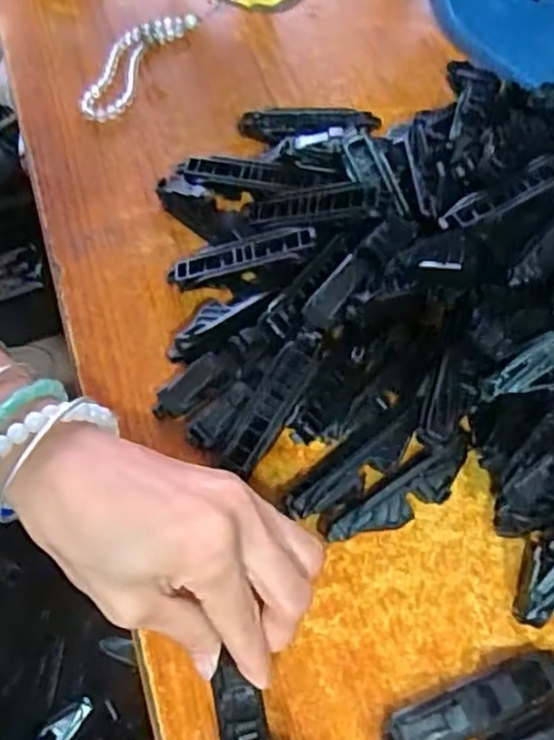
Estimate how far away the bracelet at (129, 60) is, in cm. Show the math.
Opposite edges: (177, 15), (88, 120)
Actual size ≈ 8.8 cm
Apparent size = √((177 - 88)² + (120 - 15)²) = 138 px
Focal length ≈ 710 px
Depth = focal length × actual size / apparent size = 710 × 8.8 / 138 = 45.3 cm
